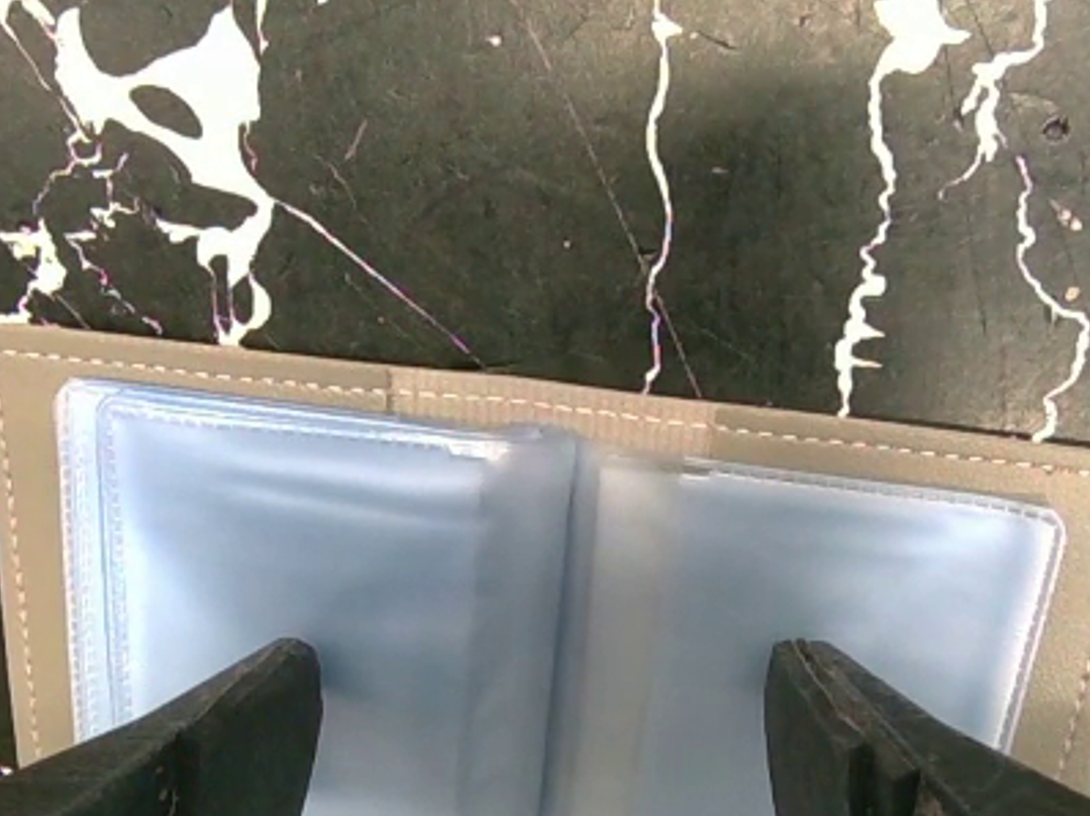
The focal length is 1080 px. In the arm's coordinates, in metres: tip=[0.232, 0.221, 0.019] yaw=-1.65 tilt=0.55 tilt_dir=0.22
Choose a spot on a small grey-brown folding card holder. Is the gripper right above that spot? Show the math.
Small grey-brown folding card holder: at (546, 581)
Going straight down, the gripper lands at: (547, 645)
Offset right in the image ≈ -0.001 m
Offset up in the image ≈ 0.010 m
Image right, in the arm's axes = (cos(yaw), sin(yaw)) = (cos(-1.65), sin(-1.65)) = (-0.079, -0.997)
Image up, in the arm's axes = (-sin(yaw), cos(yaw)) = (0.997, -0.079)
Move = offset right × image right + offset up × image up = -0.001 × (-0.079, -0.997) + 0.010 × (0.997, -0.079) = (0.010, 0.000) m
Target = tip + move = (0.232, 0.221) + (0.010, 0.000) = (0.242, 0.221) m
Distance to move = √(0.010² + 0.000²) = 0.010 m
Lined up (within 0.02 m)? 0.010 < 0.02, so yes
